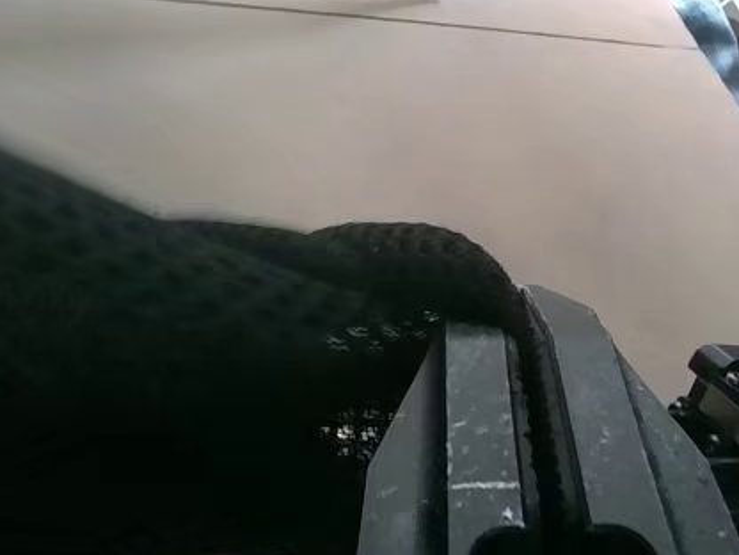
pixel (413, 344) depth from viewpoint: 9.2 centimetres
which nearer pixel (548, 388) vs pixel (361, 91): Pixel (548, 388)
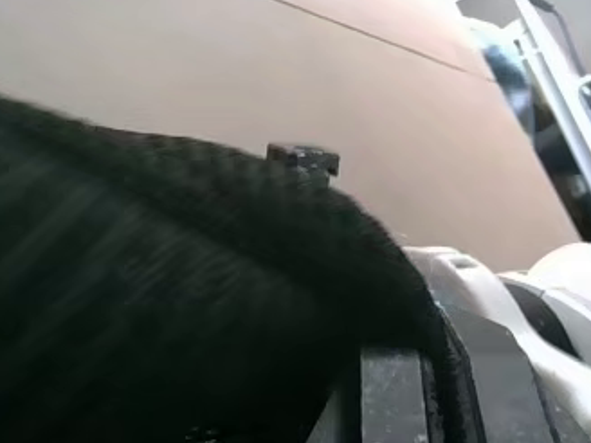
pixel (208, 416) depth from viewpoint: 7.5 centimetres
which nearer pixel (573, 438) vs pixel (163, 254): Pixel (573, 438)
